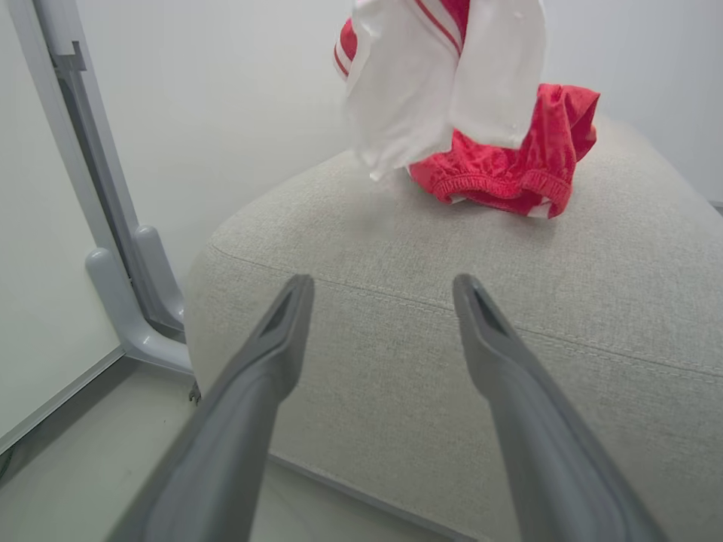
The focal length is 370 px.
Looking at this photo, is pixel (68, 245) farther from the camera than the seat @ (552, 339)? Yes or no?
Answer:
yes
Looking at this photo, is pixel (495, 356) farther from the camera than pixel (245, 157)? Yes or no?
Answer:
no
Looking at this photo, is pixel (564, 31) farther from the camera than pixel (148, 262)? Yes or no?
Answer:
yes
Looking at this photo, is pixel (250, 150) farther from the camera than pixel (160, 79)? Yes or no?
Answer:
yes
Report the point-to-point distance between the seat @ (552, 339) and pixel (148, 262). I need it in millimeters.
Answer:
609 millimetres
